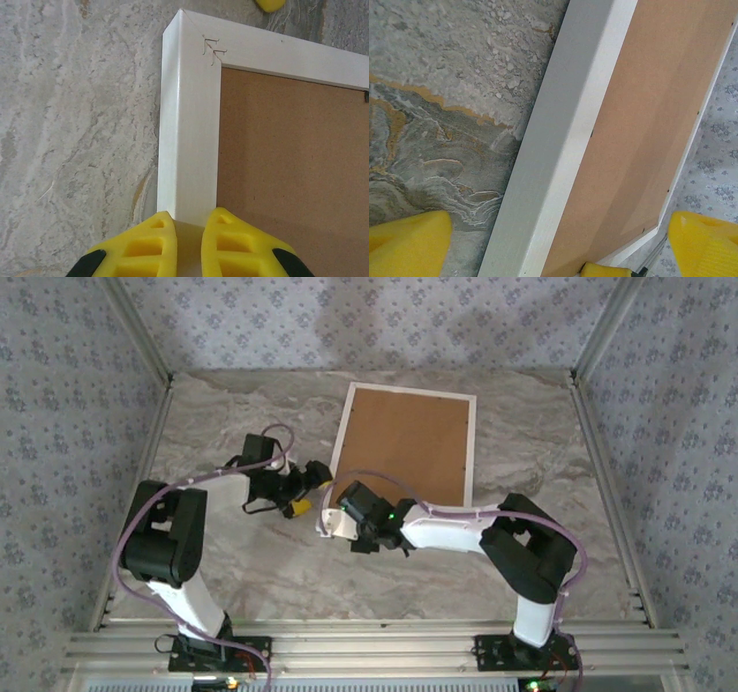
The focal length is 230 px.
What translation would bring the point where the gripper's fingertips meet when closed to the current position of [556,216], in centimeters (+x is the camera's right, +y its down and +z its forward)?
(-0.1, 0.2, 1.6)

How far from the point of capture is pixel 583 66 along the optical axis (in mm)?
94

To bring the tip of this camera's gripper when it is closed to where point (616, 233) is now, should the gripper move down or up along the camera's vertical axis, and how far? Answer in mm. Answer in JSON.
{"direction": "down", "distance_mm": 57}

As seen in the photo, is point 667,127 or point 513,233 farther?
point 667,127

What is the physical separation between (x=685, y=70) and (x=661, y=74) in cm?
6.6

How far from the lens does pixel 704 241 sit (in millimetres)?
71

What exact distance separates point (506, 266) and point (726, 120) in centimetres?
75.4

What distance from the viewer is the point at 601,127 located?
0.13 metres

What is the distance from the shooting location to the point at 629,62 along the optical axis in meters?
0.14

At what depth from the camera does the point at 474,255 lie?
0.383 feet

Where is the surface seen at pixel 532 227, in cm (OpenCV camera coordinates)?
(-1.1, 3.9, 10.0)

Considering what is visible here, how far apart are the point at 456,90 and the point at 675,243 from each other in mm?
103

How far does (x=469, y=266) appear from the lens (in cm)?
11.7

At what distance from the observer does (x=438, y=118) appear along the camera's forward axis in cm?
8.2

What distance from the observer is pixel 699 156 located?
27.07 inches

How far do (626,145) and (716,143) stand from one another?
647mm

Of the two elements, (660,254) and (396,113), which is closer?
(396,113)

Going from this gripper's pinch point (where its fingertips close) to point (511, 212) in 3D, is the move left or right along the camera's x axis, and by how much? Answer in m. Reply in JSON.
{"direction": "left", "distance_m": 0.022}

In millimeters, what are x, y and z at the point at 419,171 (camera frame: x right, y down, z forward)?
(-50, 12, 83)

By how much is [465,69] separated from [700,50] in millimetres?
257

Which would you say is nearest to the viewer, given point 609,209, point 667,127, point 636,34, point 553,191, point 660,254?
point 553,191

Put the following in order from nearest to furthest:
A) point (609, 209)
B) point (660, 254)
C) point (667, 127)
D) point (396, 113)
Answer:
point (396, 113), point (609, 209), point (667, 127), point (660, 254)

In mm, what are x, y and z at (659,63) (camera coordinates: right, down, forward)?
(79, -58, 172)

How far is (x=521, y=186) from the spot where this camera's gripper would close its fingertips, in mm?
25

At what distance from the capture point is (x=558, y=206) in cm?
10.7

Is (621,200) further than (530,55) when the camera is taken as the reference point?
Yes

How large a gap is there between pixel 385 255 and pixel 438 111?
4.7 cm
